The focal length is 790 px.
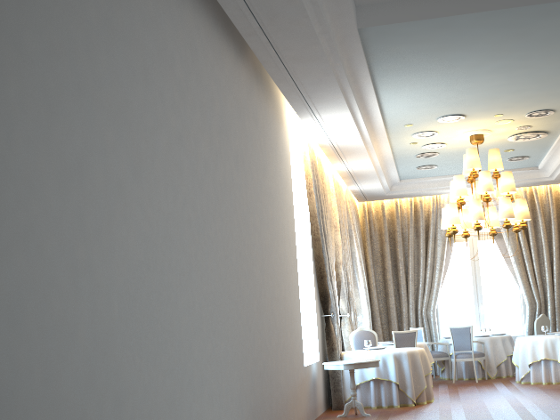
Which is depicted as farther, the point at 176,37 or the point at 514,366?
the point at 514,366

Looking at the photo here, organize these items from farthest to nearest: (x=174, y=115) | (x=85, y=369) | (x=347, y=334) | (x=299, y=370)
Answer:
(x=347, y=334) → (x=299, y=370) → (x=174, y=115) → (x=85, y=369)

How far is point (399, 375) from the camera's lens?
11.9 meters

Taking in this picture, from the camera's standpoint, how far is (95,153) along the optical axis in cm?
442

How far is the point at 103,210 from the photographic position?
445cm

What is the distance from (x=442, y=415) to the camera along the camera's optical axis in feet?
34.3

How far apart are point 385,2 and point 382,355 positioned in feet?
18.9

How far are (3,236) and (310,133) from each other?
8.31m

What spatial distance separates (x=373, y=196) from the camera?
695 inches

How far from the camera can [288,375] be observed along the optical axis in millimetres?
9302

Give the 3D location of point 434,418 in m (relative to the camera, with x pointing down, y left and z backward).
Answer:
(2.73, -2.01, -10.24)

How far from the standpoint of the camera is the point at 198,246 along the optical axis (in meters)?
6.19

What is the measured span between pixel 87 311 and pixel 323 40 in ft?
15.1

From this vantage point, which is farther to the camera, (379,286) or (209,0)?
(379,286)

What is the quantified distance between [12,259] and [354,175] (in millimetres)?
11870

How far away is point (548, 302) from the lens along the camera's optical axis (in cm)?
1723

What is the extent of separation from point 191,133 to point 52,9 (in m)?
2.33

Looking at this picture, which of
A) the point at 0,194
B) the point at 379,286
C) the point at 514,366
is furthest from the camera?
the point at 379,286

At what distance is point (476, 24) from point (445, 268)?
10377 mm

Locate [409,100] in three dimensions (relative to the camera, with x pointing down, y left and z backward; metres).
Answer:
(-1.52, -1.81, -11.05)

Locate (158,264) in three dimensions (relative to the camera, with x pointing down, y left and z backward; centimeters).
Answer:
(37, 81, -526)

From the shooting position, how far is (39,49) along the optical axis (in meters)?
3.88

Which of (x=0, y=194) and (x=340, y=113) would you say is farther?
(x=340, y=113)
